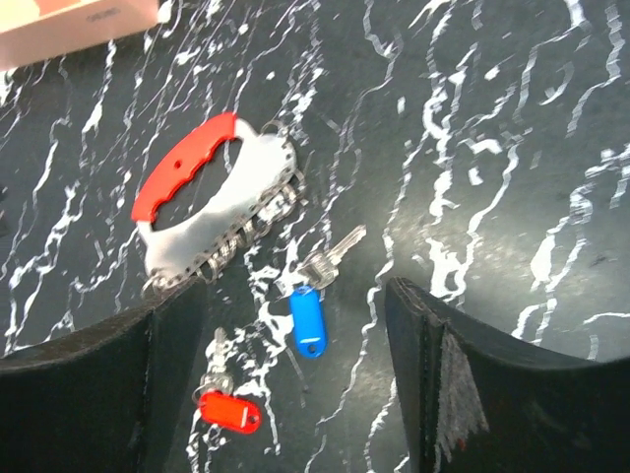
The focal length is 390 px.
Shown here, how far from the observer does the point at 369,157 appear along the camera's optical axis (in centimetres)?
26.5

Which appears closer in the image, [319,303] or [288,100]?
[319,303]

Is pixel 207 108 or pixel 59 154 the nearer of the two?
pixel 207 108

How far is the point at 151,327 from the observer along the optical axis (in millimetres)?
97

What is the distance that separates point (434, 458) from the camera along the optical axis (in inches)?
3.76

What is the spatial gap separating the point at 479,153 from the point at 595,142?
0.209 feet

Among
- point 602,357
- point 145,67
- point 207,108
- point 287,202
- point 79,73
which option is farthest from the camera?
point 79,73

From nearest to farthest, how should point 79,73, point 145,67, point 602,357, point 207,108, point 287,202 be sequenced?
point 602,357
point 287,202
point 207,108
point 145,67
point 79,73

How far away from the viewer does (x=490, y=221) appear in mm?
240

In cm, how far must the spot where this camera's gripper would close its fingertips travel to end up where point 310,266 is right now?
12.1

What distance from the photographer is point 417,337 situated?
10.8 cm

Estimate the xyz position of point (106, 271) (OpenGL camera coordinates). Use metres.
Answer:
(-0.174, -0.026, -0.321)

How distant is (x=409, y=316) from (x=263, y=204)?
0.186 meters

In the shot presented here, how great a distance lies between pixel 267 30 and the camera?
0.973ft

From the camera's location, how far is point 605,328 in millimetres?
218

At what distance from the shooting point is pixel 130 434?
0.283ft

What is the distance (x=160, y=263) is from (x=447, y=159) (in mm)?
226

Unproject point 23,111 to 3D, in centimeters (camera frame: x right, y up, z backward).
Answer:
(-27.9, 12.2, -36.5)

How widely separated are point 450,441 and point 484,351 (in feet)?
0.086

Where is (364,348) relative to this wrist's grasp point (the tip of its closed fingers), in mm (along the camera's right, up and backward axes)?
(40, -54, -106)

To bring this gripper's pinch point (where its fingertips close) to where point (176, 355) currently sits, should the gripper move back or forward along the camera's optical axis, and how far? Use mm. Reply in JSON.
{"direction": "back", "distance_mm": 33}

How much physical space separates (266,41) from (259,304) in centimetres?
20.0

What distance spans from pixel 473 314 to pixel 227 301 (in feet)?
0.557

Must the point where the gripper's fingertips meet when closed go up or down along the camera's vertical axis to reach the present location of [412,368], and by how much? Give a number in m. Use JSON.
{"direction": "down", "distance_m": 0.021}

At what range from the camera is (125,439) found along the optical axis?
0.276ft

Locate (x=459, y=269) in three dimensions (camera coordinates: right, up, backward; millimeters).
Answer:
(90, -18, -243)
